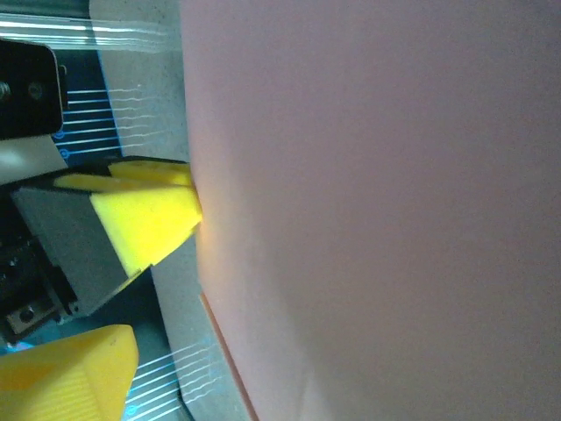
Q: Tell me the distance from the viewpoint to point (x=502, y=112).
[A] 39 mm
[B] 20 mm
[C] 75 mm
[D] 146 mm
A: C
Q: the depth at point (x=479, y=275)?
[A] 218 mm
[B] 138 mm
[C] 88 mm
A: C
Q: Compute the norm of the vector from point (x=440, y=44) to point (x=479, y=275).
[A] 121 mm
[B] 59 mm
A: B
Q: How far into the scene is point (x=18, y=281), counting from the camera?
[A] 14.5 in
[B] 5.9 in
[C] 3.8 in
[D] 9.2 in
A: B
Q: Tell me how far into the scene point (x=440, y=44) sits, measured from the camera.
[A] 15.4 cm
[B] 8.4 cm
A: B
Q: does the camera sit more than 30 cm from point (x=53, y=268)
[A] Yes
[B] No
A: B
